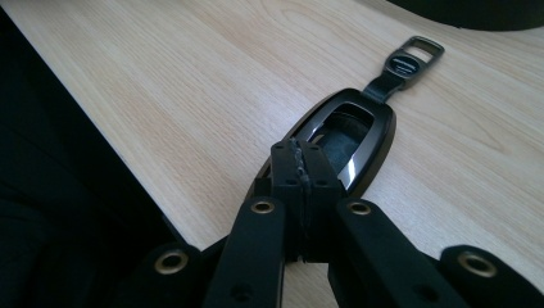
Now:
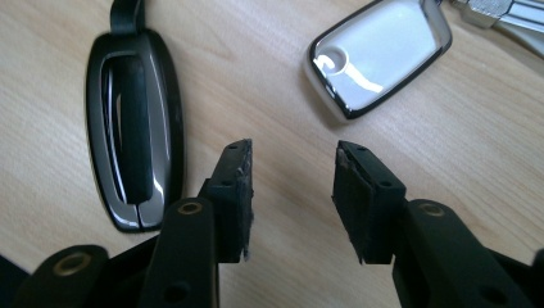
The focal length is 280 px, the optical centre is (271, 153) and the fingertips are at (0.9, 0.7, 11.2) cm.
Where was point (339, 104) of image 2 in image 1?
out of view
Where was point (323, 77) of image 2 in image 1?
out of view
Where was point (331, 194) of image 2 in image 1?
out of view
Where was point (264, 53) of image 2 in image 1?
[541, 153]
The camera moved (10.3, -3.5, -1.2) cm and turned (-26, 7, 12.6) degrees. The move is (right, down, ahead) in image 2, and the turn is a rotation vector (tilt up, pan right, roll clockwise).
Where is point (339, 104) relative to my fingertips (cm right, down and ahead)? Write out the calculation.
Match in image 1: out of view, so can't triangulate
Depth by eye ≈ 12.3 cm
Right of the camera = (x − centre x) × depth / focal length = (339 − 271) × 12.3 / 280 = 3.0 cm
Down from the camera = (y − centre y) × depth / focal length = (104 − 153) × 12.3 / 280 = -2.2 cm
From the fingertips = (right, down, depth) − fingertips = (3.0, -2.2, 12.3) − (0.9, 0.7, 11.2) = (2.1, -2.9, 1.1) cm
Is that point where the fingertips would close? no
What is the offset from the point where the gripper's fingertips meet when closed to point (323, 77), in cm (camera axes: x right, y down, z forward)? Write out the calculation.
Match in image 1: out of view, so can't triangulate
Depth by eye ≈ 12.2 cm
Right of the camera = (x − centre x) × depth / focal length = (323 − 271) × 12.2 / 280 = 2.3 cm
Down from the camera = (y − centre y) × depth / focal length = (77 − 153) × 12.2 / 280 = -3.3 cm
From the fingertips = (right, down, depth) − fingertips = (2.3, -3.3, 12.2) − (0.9, 0.7, 11.2) = (1.4, -4.0, 1.0) cm
Is that point where the fingertips would close? no
